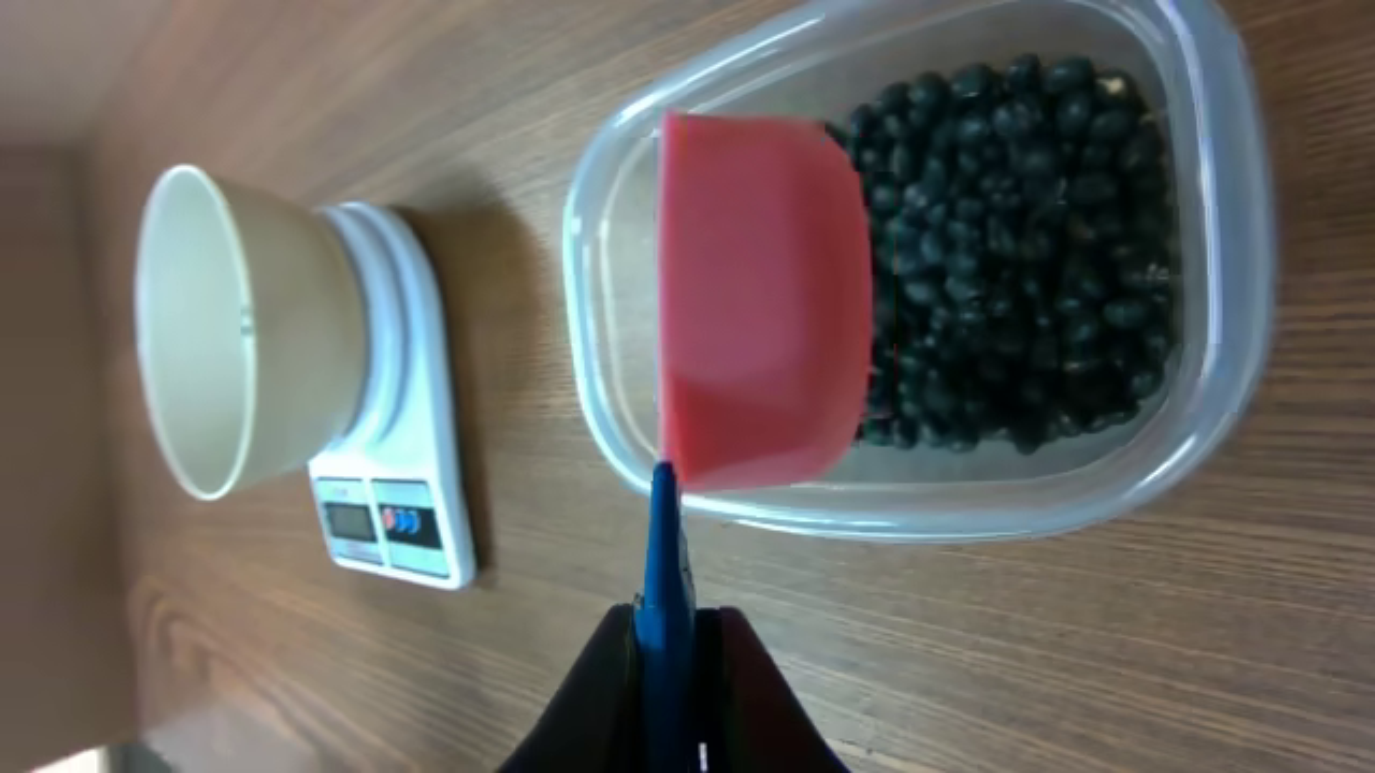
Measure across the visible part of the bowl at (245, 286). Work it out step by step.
Real span ≈ 13.8 cm
Edges: (240, 185), (261, 479)
Apparent span = √((261 − 240)² + (479 − 185)²) = 295 px
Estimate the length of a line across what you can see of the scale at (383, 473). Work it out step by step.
Real span ≈ 21.5 cm
Edges: (350, 203), (400, 577)
Apparent span = √((400 − 350)² + (577 − 203)²) = 377 px
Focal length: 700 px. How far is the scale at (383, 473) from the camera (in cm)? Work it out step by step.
Depth = focal length × real span / apparent span = 700 × 21.5 / 377 = 39.9 cm
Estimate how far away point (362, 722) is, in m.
0.495
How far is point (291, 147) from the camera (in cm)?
49.2
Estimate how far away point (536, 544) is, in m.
0.350
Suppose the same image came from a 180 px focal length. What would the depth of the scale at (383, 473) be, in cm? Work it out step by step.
Depth = focal length × real span / apparent span = 180 × 21.5 / 377 = 10.3 cm
